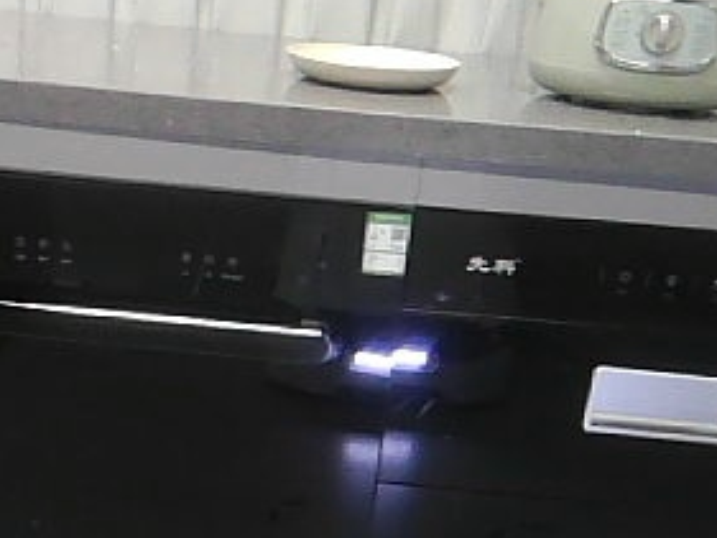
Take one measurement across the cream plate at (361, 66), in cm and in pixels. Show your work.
Physical span ≈ 17.1 cm
Edges: (293, 61), (451, 73)
Apparent span = sqrt((451 - 293)^2 + (73 - 61)^2) = 158 px
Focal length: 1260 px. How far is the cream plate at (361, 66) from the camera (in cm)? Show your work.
Depth = focal length * physical span / apparent span = 1260 * 17.1 / 158 = 136.4 cm
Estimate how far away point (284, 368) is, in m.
1.357
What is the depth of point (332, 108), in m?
1.240
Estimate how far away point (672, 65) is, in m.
1.298
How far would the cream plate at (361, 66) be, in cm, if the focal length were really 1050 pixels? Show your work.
Depth = focal length * physical span / apparent span = 1050 * 17.1 / 158 = 113.6 cm
